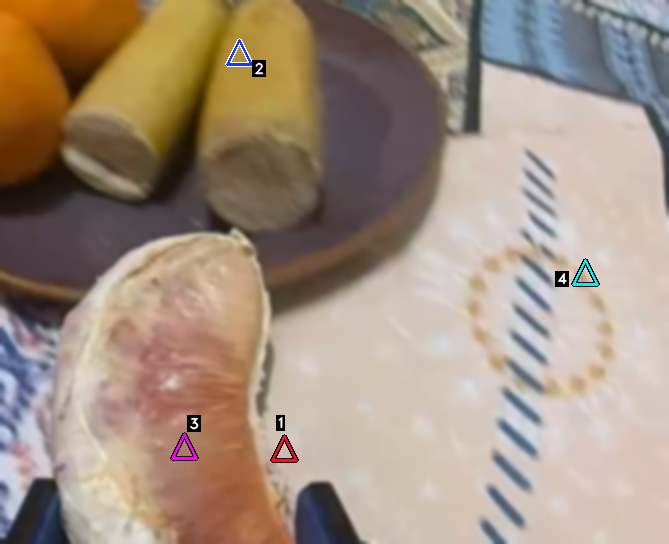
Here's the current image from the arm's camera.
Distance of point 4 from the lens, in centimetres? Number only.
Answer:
19.0
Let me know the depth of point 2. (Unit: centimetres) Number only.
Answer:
17.9
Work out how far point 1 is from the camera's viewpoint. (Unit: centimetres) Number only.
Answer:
13.5
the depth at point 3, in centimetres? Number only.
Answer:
10.3
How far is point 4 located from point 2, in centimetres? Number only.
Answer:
13.6
